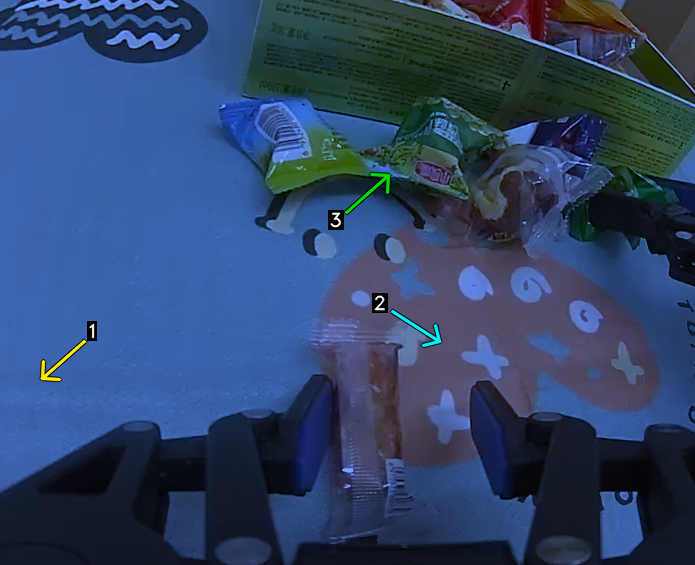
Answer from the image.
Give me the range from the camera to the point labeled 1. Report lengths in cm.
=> 15 centimeters
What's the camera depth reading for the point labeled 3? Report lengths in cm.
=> 22 centimeters
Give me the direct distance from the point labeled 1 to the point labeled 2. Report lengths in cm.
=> 14 centimeters
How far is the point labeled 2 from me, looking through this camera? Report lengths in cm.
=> 19 centimeters
